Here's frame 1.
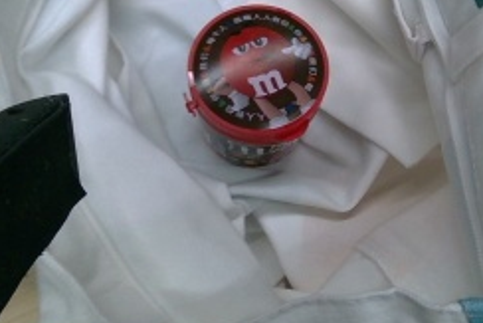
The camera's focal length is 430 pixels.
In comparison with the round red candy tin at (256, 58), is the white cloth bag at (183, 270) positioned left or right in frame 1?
Left
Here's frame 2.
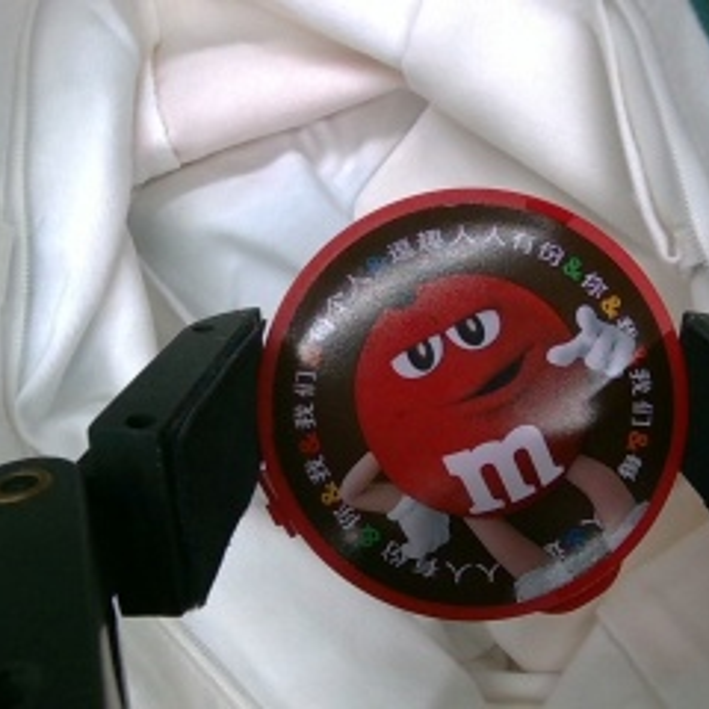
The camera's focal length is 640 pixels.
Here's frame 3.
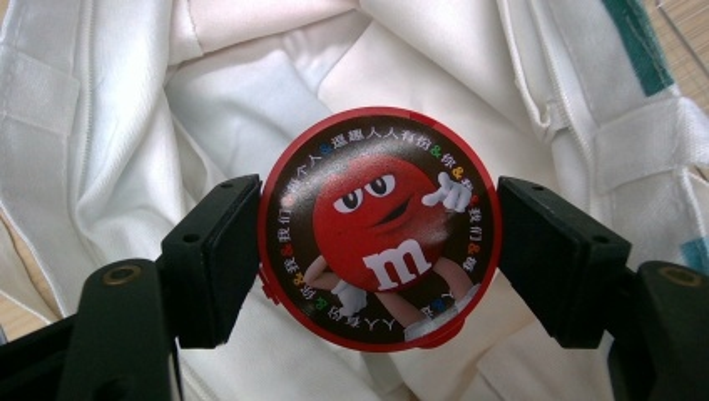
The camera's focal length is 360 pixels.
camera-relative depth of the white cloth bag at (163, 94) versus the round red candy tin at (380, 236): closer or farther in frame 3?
Farther
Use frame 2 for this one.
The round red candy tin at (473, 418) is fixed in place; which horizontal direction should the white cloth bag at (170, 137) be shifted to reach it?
Right
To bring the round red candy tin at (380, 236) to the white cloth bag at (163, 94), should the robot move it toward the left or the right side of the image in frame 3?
Left
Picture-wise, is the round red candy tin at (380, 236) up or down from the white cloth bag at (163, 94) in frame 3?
Down
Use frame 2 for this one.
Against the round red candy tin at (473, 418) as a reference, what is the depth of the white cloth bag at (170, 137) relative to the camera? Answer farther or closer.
Farther
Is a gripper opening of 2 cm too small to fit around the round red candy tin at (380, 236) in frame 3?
Yes
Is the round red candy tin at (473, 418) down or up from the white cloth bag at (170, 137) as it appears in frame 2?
Down
